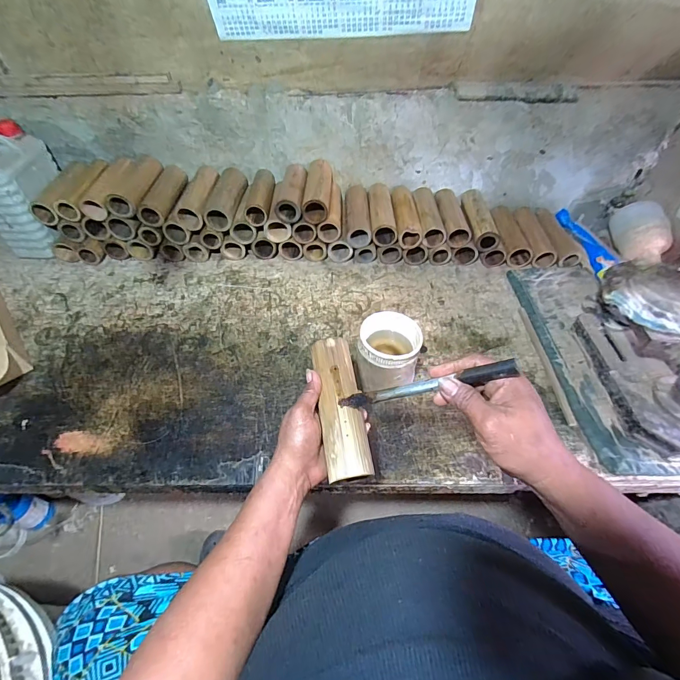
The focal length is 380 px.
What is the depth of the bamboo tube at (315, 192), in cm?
82.9
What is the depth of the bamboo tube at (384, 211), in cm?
86.9
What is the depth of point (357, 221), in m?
0.86
